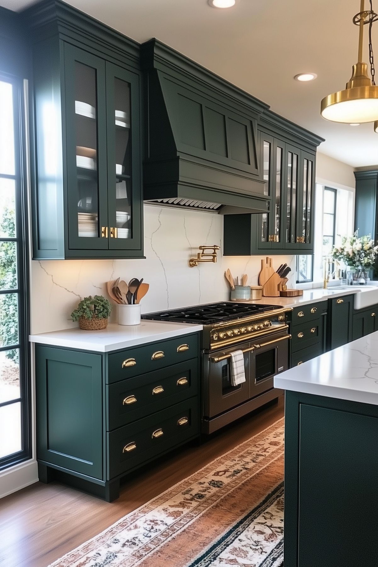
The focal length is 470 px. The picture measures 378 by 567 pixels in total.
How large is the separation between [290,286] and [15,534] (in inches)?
167

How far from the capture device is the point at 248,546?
224 cm

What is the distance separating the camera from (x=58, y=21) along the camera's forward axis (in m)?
2.56

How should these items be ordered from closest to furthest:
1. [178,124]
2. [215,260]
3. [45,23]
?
1. [45,23]
2. [178,124]
3. [215,260]

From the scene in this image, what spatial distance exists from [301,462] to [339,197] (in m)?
6.11

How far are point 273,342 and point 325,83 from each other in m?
2.15

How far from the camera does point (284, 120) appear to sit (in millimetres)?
4723

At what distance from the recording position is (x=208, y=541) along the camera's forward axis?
2.27m

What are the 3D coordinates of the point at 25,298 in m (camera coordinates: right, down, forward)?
(-0.97, 0.09, 2.79)

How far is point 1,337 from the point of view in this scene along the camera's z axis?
2.72 meters

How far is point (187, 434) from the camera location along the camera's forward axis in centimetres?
318

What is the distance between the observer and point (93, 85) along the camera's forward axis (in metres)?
2.81

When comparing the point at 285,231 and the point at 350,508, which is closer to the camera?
the point at 350,508

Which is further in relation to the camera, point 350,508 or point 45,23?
point 45,23

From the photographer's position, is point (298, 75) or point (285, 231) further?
point (285, 231)

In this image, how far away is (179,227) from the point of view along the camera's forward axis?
3.97m

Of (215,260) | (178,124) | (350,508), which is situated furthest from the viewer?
(215,260)

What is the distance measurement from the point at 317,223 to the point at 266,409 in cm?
316

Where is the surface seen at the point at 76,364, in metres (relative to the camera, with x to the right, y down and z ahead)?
(-0.63, 0.45, 2.65)

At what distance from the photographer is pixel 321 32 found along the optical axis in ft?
9.31

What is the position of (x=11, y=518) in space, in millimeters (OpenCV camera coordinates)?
(-923, 1223, 2453)

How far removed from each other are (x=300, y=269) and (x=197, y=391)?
133 inches

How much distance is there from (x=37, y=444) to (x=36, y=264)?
3.57ft
